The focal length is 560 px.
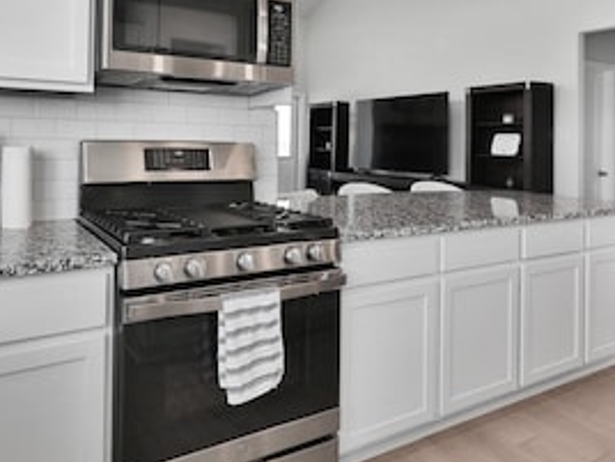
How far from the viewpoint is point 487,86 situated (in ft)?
18.1

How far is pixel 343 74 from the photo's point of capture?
24.4ft

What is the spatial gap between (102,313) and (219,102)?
1163 mm

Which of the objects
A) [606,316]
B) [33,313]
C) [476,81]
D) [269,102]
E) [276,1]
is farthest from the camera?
[476,81]

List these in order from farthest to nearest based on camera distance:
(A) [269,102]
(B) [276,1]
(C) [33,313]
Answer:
1. (A) [269,102]
2. (B) [276,1]
3. (C) [33,313]

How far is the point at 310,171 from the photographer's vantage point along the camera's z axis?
785 cm

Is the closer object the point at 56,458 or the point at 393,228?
the point at 56,458

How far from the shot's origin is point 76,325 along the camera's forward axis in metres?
1.44

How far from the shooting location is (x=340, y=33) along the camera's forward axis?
746 centimetres

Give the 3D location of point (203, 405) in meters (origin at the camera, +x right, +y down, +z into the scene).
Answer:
(-0.32, 0.48, 1.66)

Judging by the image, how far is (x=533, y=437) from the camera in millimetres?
2603

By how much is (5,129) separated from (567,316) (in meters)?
2.63

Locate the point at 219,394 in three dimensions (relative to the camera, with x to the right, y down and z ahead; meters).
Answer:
(-0.27, 0.45, 1.68)

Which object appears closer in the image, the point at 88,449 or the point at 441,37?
the point at 88,449

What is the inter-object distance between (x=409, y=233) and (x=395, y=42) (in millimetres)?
5118

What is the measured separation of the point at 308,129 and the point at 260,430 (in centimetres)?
653

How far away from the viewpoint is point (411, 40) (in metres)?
6.46

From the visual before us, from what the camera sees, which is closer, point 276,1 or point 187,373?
point 187,373

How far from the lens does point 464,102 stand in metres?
5.84

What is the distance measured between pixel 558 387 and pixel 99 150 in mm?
2507

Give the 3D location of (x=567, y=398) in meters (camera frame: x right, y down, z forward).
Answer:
(1.18, 0.74, 3.00)

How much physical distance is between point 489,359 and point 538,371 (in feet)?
1.19

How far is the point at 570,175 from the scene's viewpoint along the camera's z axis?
525 centimetres
